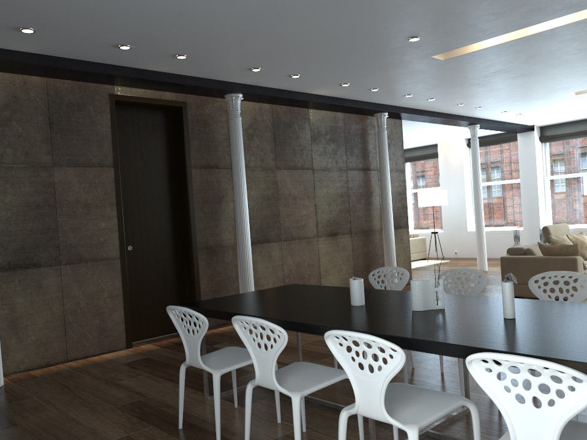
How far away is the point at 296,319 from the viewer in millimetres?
3160

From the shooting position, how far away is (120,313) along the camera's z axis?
233 inches

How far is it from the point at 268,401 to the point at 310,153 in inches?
185

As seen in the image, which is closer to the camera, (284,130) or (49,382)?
(49,382)

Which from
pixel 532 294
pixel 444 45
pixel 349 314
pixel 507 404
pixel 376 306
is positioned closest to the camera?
pixel 507 404

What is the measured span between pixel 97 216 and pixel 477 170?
7.63 m

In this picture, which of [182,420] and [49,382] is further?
[49,382]

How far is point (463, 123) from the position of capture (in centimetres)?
1041

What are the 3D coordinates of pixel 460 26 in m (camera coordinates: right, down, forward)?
(1.56, -1.81, 5.09)

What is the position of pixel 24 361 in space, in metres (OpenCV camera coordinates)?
(-2.61, 1.38, 5.23)

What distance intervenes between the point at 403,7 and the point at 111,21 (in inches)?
93.8

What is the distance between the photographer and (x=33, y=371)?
5.24 metres

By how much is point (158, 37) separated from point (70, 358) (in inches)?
130

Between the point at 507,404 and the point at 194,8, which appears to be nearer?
the point at 507,404

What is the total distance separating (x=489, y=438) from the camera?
3069 mm

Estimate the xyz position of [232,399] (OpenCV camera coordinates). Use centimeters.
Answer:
(-45, 134, 403)

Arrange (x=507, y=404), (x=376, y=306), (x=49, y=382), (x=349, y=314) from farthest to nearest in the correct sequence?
(x=49, y=382) > (x=376, y=306) > (x=349, y=314) > (x=507, y=404)

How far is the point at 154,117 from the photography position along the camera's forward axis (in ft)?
21.5

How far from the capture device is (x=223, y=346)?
576 cm

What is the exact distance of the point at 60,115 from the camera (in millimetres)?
5572

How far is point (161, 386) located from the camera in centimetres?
448

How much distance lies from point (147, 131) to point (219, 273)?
194cm

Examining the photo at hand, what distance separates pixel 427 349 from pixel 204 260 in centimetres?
456
